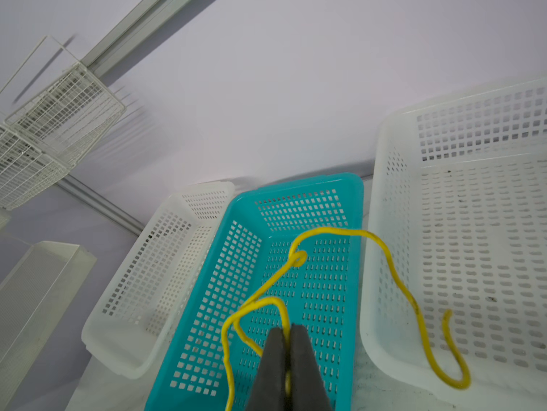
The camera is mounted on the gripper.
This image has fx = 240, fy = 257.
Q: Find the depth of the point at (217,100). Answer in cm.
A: 43 centimetres
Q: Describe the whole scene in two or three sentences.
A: A teal perforated basket sits between two white perforated baskets near a pale wall. A knotted yellow cord runs across the teal basket and into the white basket on the right. A white wire rack is visible at the upper left, and a dark gripper appears at the bottom edge.
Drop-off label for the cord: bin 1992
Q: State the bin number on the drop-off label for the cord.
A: The drop-off label for the cord says bin 1992.
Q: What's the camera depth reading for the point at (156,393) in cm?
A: 33 centimetres
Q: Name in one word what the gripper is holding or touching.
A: Cord
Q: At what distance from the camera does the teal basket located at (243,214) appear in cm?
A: 48 centimetres
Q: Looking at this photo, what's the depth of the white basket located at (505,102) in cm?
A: 31 centimetres
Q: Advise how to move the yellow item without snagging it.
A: Lift it slowly so that its loose end clears the rim of the white basket on the right.
